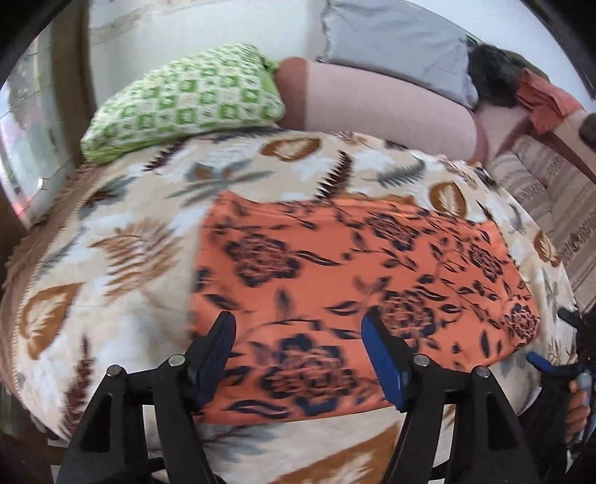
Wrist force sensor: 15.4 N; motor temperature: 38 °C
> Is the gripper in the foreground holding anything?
No, its jaws look open, with nothing gripped between them.
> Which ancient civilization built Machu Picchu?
The Inca
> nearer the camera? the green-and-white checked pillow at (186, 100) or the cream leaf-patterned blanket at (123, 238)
The cream leaf-patterned blanket is closest.
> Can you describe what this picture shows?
An orange cloth with dark flowers lies on a cream leaf-patterned blanket, with pillows and cushions behind it and black gripper arms in front.
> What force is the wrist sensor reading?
The wrist force sensor reads 15.4 N.
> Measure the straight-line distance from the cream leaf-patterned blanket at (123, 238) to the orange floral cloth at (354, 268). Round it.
Best guess: 31 cm.
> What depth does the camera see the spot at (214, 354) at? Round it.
I'd estimate 8 cm.
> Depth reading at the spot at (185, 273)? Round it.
It's roughly 23 cm from the lens.
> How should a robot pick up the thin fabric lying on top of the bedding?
Pinch an edge and lift gently
